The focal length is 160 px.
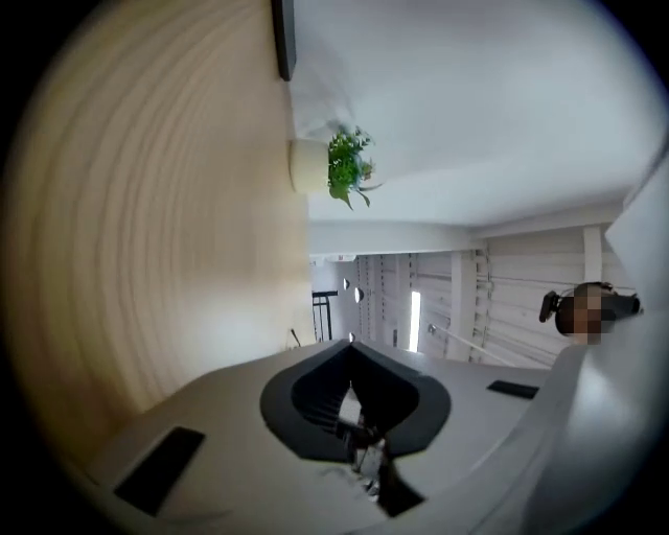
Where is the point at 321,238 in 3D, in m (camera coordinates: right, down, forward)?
(-0.228, -0.200, 1.337)

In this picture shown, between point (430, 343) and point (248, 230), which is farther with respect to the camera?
point (430, 343)

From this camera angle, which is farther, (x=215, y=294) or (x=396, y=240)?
(x=396, y=240)

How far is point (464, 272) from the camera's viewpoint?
188.1 cm

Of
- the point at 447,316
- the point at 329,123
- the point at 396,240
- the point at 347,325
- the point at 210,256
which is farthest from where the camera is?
the point at 347,325

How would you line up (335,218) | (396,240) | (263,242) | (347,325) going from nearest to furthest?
(263,242), (335,218), (396,240), (347,325)

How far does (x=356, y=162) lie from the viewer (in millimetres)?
289

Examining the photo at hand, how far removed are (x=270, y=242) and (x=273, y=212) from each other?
0.04 meters

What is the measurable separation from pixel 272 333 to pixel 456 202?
1.11 metres

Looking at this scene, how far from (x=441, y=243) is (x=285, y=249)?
1.73 m

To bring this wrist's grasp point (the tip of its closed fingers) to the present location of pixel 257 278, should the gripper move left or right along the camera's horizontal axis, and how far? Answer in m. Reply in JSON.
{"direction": "left", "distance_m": 0.090}

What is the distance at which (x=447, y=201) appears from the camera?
0.82 meters

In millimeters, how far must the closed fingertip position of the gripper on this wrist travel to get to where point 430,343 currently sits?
3473

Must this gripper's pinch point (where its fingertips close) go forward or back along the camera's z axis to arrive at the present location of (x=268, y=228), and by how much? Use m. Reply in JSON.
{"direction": "forward", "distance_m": 0.053}

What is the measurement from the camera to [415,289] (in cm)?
344.7

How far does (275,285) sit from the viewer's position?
185 mm

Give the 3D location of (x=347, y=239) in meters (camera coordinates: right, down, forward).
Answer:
(-0.003, -0.195, 1.379)

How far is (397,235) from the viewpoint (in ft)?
4.77

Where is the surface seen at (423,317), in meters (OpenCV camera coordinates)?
(1.629, 1.193, 3.099)

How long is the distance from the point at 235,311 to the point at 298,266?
1.012 feet

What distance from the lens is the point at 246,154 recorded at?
0.10 meters

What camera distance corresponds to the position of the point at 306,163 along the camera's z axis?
0.892 ft

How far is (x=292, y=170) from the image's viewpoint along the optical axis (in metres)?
0.27

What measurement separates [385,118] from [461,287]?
7.436 feet

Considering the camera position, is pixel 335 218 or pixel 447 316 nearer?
pixel 335 218

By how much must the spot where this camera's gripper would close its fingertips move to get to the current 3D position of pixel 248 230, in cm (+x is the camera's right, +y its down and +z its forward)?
(-8.8, -7.9, 0.3)

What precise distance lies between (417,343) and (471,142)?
2967 millimetres
